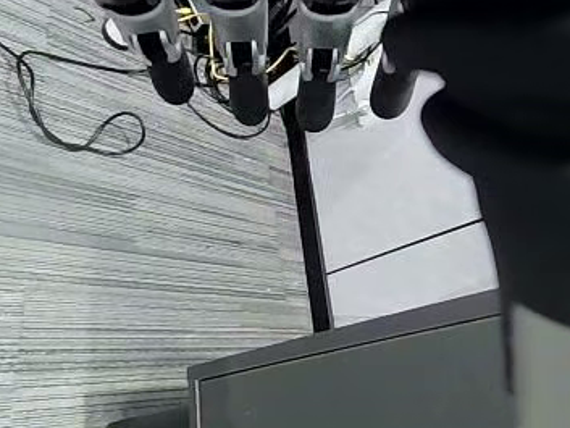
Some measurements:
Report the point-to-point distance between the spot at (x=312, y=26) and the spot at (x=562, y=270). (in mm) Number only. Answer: 86
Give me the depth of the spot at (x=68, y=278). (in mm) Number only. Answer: 650
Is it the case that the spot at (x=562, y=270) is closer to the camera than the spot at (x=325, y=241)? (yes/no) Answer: yes
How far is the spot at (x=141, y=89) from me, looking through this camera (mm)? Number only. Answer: 840
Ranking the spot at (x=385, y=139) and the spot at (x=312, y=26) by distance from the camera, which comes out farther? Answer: spot at (x=385, y=139)
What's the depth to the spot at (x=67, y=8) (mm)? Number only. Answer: 783
